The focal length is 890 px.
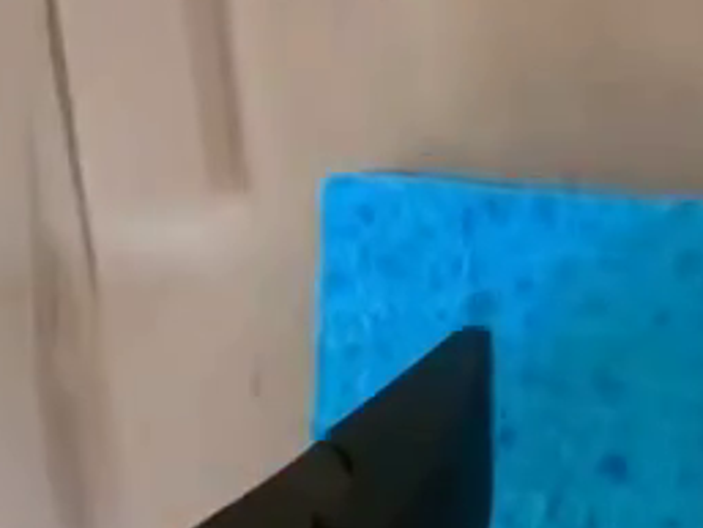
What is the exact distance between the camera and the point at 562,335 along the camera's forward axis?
0.117 meters

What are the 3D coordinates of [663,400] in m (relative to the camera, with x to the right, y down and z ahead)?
(0.040, 0.018, 0.109)

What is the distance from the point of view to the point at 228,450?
182 mm

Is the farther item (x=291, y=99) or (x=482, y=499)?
(x=291, y=99)

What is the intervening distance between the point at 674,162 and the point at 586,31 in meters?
0.025

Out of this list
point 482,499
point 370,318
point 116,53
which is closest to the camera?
point 482,499

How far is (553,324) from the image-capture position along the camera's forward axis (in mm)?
117

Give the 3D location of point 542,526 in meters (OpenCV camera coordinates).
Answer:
(0.026, 0.036, 0.120)

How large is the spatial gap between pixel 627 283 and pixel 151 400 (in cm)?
11.4

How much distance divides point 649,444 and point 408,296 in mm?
40

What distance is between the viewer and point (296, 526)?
0.212ft

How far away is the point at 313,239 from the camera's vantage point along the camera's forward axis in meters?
0.165

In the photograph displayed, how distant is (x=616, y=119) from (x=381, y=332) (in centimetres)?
4.7

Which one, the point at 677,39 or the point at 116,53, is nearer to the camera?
the point at 677,39

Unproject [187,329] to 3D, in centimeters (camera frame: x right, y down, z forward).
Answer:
(-3.1, 1.3, 18.6)

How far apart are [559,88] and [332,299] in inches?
1.87

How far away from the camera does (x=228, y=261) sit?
0.178m

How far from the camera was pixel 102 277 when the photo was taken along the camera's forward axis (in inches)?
7.89

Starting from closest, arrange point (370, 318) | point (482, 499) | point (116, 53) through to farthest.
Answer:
point (482, 499) → point (370, 318) → point (116, 53)

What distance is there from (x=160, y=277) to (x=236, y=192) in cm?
2.7

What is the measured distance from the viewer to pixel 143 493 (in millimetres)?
197

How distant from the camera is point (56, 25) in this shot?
0.668 ft

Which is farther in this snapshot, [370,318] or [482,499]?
[370,318]
